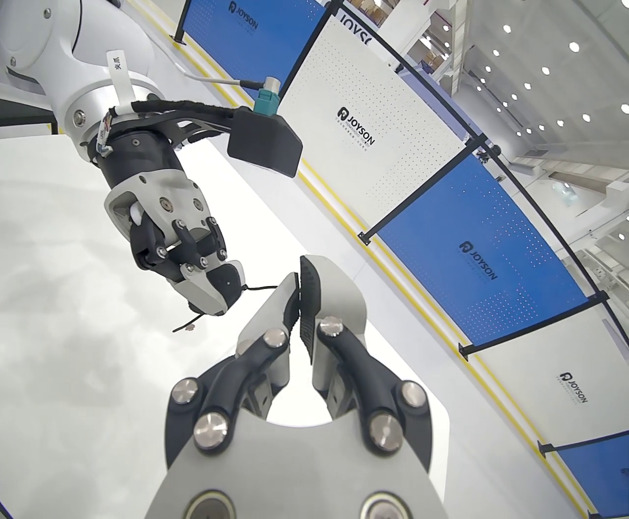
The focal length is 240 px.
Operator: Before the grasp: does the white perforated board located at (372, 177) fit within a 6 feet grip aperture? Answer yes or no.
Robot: Yes.
